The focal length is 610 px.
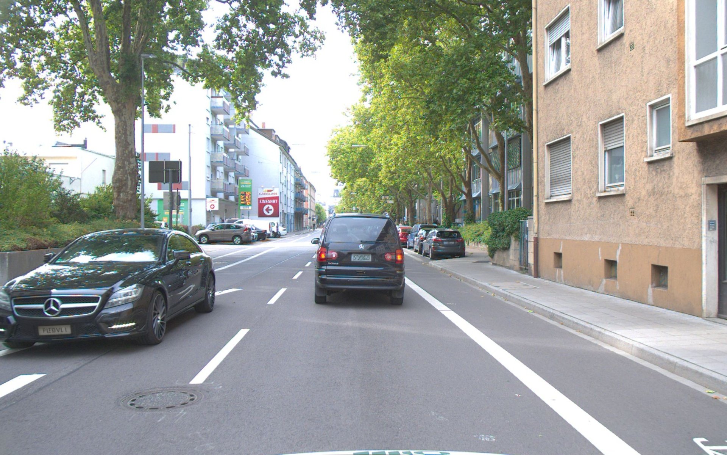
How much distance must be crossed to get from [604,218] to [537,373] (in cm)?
749

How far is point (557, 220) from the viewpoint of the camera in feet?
51.4

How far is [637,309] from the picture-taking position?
33.5 feet

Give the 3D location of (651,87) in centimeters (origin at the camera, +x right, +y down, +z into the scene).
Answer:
(504, -232, 1091)

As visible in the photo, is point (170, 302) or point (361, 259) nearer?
point (170, 302)

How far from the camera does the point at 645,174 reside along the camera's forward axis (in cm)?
1116

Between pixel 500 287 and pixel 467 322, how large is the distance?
17.2 feet

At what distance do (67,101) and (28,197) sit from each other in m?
18.6

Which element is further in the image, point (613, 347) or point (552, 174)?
point (552, 174)

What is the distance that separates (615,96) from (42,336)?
35.6 ft

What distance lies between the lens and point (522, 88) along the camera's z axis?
24.2m

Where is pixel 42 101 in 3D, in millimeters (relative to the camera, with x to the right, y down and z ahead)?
(-17787, -6350, 33263)

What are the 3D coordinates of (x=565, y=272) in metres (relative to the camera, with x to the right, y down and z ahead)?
(4.85, 1.13, 15.08)

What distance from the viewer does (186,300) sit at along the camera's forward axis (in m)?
8.95

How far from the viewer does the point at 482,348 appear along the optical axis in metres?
7.59

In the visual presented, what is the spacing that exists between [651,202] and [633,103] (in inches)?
76.6

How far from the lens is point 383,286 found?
35.7 ft

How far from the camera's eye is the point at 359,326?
30.0ft

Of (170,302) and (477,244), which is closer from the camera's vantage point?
(170,302)

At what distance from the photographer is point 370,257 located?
1089 cm

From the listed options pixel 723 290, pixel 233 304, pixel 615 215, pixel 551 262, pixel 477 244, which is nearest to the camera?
pixel 723 290

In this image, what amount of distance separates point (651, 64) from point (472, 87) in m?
10.3

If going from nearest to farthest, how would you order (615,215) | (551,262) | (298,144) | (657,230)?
(657,230), (615,215), (551,262), (298,144)
